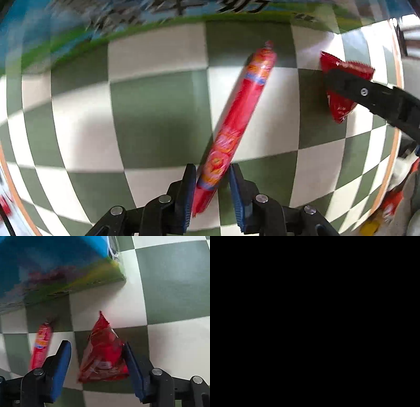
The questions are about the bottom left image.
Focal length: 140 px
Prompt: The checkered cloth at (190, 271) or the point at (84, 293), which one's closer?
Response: the checkered cloth at (190, 271)

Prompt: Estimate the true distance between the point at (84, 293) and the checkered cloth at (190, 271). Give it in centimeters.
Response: 12 centimeters

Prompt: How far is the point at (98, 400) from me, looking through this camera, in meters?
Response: 0.16 meters

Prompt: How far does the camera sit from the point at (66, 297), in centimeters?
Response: 16 centimeters

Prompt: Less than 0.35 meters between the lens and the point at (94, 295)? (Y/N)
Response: Y

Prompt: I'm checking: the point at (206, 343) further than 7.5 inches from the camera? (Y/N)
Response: N

